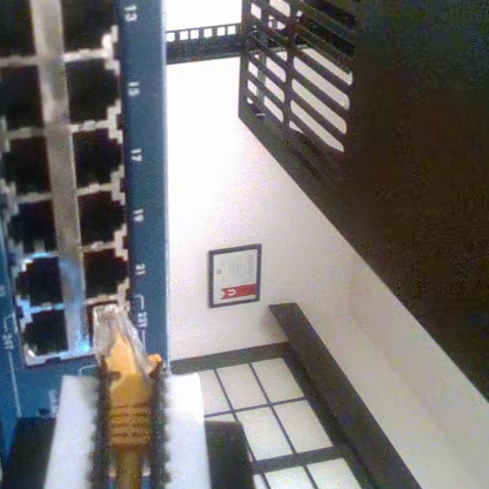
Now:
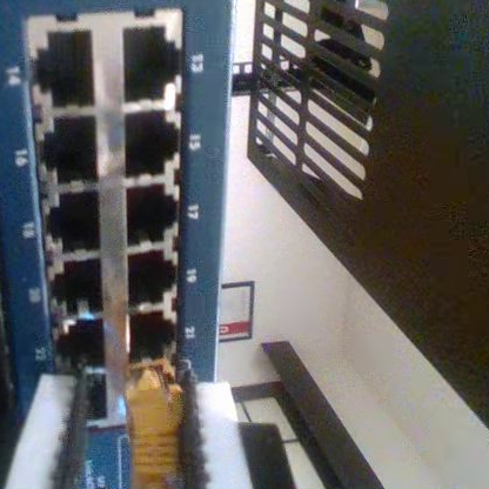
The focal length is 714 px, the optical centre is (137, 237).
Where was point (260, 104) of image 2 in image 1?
[250, 64]
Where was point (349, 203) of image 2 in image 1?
[334, 159]
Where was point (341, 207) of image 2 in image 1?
[328, 164]
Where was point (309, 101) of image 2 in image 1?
[295, 58]
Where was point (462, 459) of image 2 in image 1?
[468, 415]
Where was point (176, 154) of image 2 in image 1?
[118, 100]
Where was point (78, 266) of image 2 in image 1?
[31, 207]
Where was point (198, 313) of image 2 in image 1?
[147, 250]
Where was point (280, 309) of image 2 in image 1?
[287, 271]
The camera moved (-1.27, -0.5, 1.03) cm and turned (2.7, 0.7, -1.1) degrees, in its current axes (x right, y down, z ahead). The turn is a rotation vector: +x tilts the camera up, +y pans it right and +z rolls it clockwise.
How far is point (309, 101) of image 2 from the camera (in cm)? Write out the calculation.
Match in image 1: (295, 58)
Lens distortion: small
With the camera's turn undone = (295, 58) rotated by (-2.7, -0.7, 1.1) degrees = (287, 97)
Parallax in x = 287 - 309 = -22 px
Pixels from centre = 287 - 137 = 150 px
Depth = (focal length * move right - pixels from centre * move ahead) / parallax = (714 * (-1.27) - 150 * 1.03) / (-22) = (-906.78 - 154.5) / (-22) = -1061.28 / (-22) = 48.2 cm
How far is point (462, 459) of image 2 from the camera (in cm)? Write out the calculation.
Match in image 1: (468, 415)
Lens distortion: small
With the camera's turn undone = (468, 415) rotated by (-2.7, -0.7, 1.1) degrees = (458, 456)
Parallax in x = 458 - 462 = -4 px, too small to triangulate
Estimated depth: about 258.0 cm
